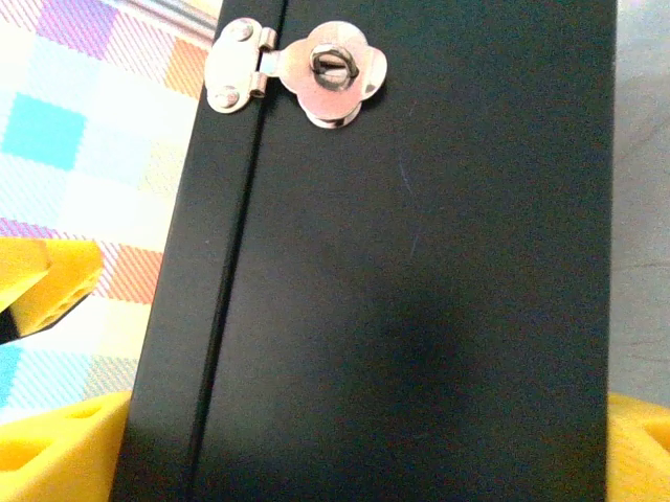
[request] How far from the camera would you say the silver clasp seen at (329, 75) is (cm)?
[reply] ~8.5 cm
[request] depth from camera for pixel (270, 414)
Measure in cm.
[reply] ~7.7 cm
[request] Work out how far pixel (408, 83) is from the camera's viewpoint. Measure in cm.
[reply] ~8.7 cm
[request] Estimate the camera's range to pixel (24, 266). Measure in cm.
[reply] ~17.3 cm
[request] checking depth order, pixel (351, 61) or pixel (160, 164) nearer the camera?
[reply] pixel (351, 61)
